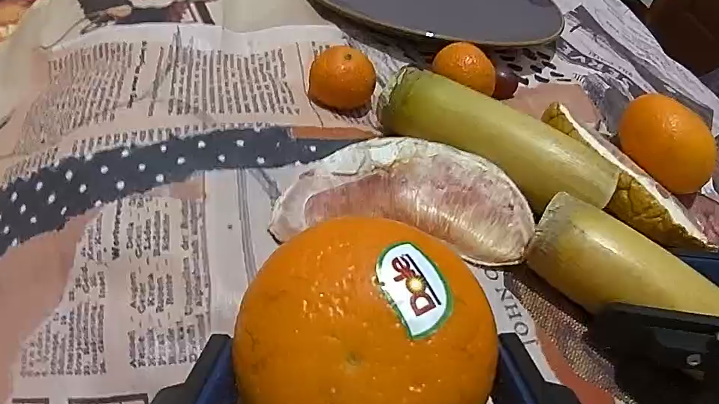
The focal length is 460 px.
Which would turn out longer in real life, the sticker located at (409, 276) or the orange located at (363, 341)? The orange
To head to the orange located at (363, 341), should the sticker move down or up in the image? Down
